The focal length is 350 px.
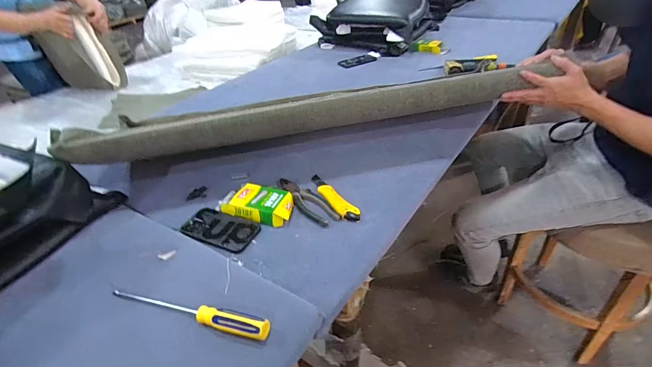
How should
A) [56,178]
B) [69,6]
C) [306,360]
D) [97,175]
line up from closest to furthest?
[56,178], [97,175], [306,360], [69,6]

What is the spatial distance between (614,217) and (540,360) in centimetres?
58.7

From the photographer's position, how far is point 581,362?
1.12 meters

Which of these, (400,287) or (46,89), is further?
(46,89)

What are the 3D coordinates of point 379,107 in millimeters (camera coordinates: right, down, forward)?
(123, -175, 798)

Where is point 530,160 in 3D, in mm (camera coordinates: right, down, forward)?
(660, -75, 1119)

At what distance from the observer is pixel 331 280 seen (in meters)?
0.60

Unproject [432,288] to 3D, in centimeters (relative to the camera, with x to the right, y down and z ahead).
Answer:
(40.7, 40.5, 133.6)

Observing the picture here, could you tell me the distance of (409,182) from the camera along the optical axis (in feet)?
2.53

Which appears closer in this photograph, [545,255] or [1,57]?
[545,255]

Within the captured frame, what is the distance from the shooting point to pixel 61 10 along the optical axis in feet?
5.57

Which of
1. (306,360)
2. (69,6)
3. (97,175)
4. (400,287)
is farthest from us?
(69,6)

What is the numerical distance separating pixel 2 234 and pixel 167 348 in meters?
0.40

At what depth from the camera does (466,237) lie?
3.324ft

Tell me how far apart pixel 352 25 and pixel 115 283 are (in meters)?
1.45

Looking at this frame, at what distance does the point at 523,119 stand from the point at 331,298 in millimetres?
1950

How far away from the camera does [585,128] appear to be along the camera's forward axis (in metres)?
0.98

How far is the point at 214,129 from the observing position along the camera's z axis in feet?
2.48

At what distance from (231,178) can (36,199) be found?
0.37 m

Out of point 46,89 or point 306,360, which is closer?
point 306,360

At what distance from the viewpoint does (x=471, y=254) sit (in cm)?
108.8

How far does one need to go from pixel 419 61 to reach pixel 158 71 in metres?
1.49

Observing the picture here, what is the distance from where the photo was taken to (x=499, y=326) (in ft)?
4.09
